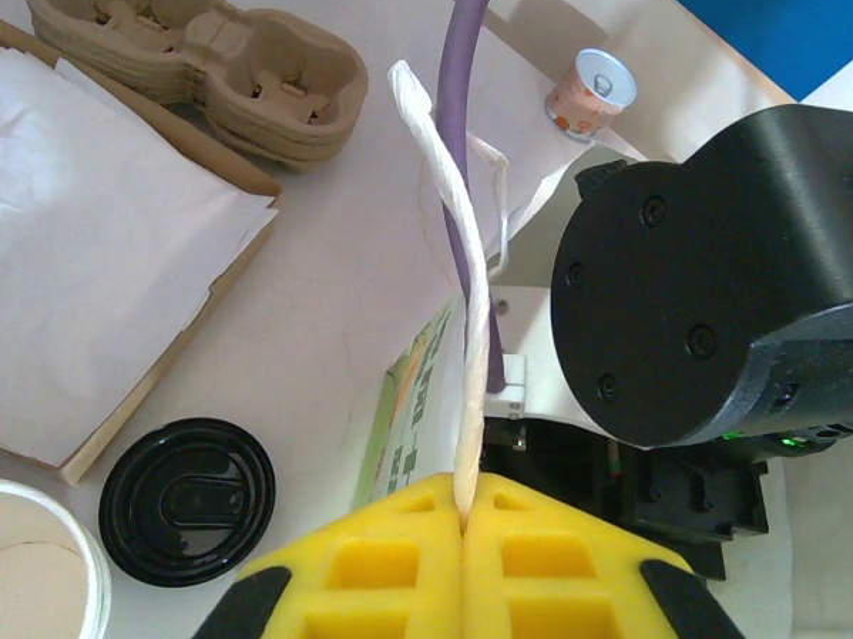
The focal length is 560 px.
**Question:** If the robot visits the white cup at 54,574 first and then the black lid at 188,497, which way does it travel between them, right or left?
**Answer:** right

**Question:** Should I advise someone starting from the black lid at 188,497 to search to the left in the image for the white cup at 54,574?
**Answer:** yes

